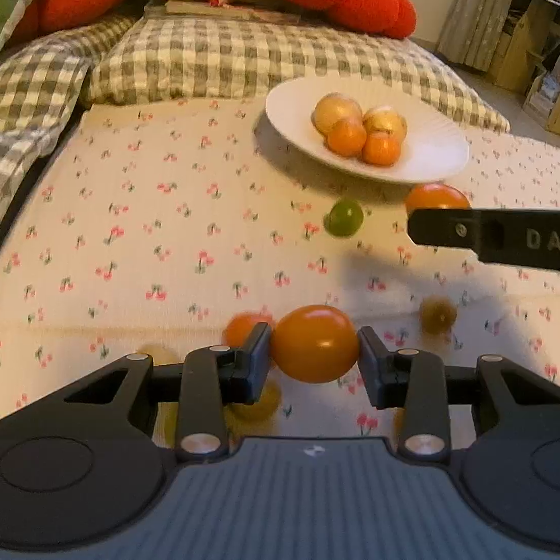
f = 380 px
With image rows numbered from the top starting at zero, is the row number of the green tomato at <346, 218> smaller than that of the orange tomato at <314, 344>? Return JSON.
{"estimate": "yes"}
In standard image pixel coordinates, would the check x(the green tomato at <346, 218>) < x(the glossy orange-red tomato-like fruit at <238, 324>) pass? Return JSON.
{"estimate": "no"}
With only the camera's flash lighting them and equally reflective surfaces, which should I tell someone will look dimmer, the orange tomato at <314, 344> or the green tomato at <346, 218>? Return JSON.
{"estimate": "the green tomato"}
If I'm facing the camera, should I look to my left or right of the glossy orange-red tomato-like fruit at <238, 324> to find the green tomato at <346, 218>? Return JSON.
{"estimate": "left"}
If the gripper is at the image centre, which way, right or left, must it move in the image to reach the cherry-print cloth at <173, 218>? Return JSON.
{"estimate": "left"}
